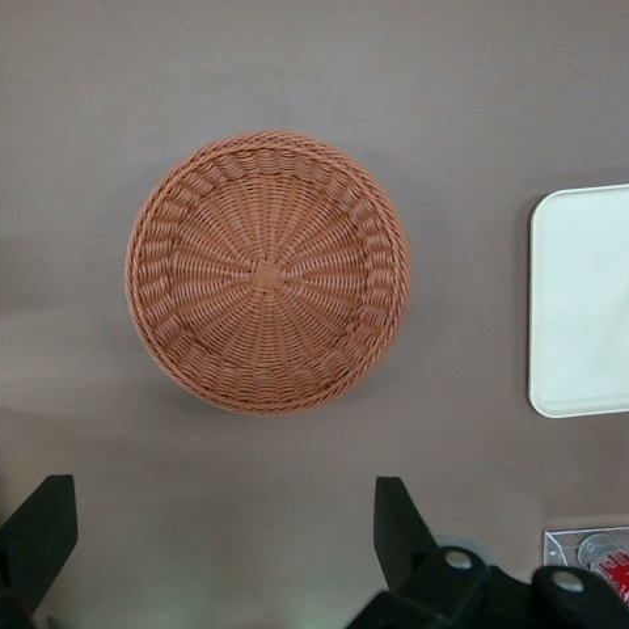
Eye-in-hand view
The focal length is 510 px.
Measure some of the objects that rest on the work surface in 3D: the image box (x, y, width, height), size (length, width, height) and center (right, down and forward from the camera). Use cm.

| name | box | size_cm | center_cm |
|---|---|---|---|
| round wicker basket | [126, 131, 283, 284] | [28.4, 28.1, 6.0] | [-5.1, -3.9, 54.6] |

